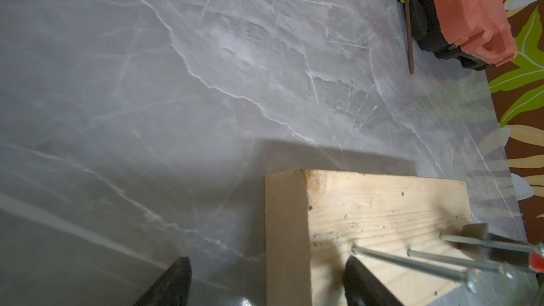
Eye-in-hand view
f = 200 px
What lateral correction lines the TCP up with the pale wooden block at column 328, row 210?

Right 3.1 cm

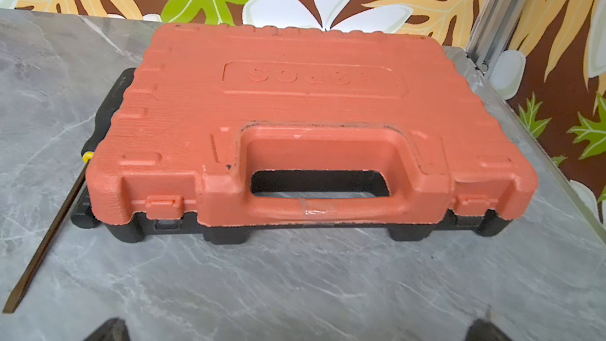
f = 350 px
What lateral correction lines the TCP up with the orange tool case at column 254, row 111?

Left 2.9 cm

